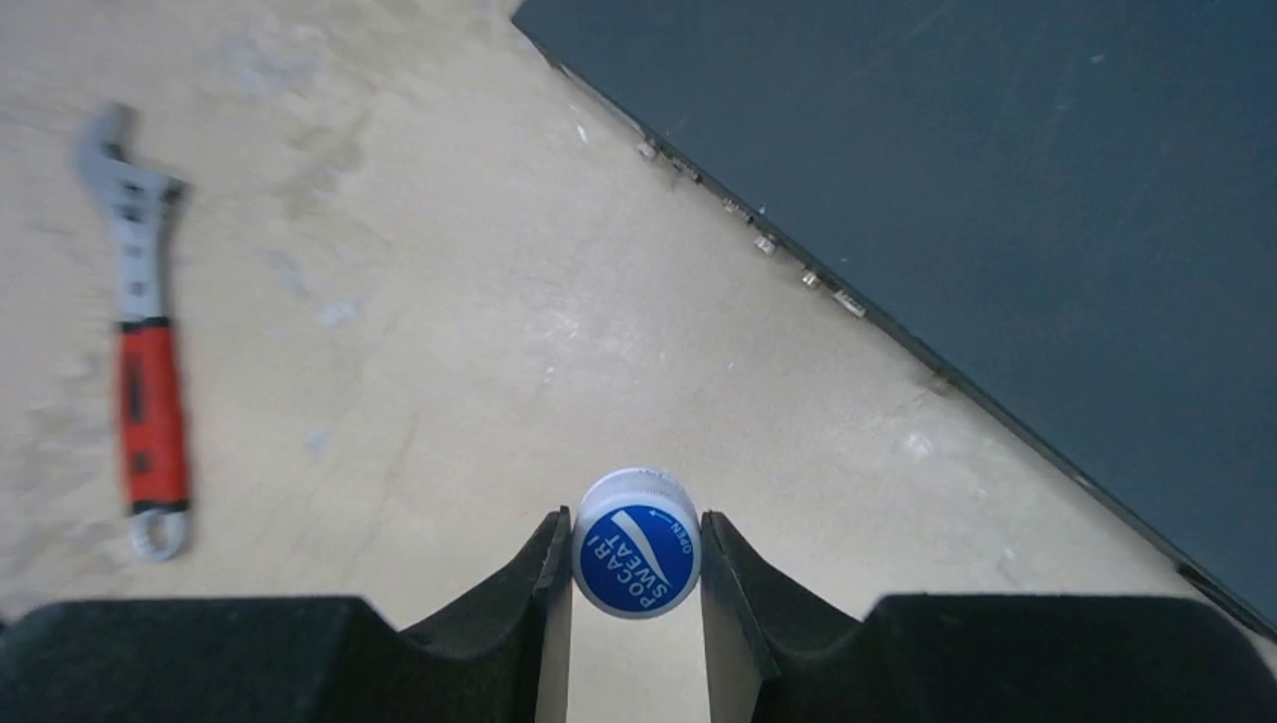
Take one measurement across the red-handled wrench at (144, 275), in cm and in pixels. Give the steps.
True span ≈ 25.3 cm
Opposite edges: (119, 104), (183, 541)
Apparent span = √((183 - 119)² + (541 - 104)²) = 442 px
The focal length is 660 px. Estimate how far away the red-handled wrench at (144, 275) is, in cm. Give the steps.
Distance from the camera = focal length × true span / apparent span = 660 × 25.3 / 442 = 37.8 cm
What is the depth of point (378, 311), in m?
0.343
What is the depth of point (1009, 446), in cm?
28.0
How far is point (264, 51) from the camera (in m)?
0.360
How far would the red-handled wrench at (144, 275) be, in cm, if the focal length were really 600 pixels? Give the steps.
Distance from the camera = focal length × true span / apparent span = 600 × 25.3 / 442 = 34.3 cm
